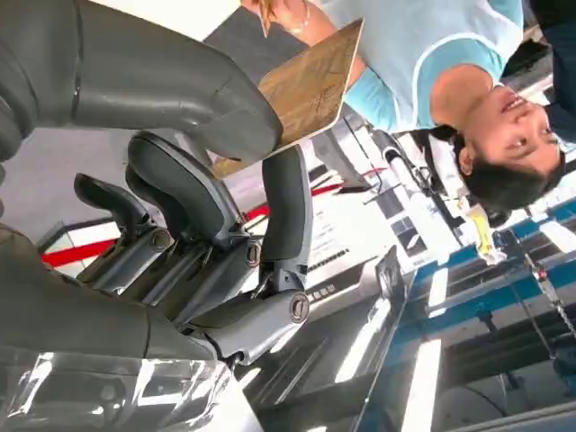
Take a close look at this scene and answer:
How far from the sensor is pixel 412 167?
2223 mm

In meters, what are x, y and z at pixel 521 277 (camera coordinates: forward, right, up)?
(4.113, 2.422, -0.641)

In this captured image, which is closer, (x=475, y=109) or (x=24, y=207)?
(x=475, y=109)

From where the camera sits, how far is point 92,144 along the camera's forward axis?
7.462ft

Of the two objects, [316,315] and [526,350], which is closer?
[526,350]

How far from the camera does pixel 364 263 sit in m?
7.71

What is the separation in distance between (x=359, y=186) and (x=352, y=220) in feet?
14.11

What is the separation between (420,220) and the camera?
7428 millimetres

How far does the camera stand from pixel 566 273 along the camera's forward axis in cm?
383.7

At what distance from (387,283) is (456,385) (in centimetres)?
192.4

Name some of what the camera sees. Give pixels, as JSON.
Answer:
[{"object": "card", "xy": [307, 83]}]

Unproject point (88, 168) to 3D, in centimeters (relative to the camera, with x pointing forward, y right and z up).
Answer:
(252.5, -132.4, 31.4)

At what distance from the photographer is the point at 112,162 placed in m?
2.63

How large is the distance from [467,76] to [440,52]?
7.2cm

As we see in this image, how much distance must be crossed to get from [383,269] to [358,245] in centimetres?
244.5

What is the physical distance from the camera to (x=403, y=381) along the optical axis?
3.90 m

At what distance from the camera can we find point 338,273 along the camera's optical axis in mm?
7871

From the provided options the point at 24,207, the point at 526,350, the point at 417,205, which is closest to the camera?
the point at 24,207
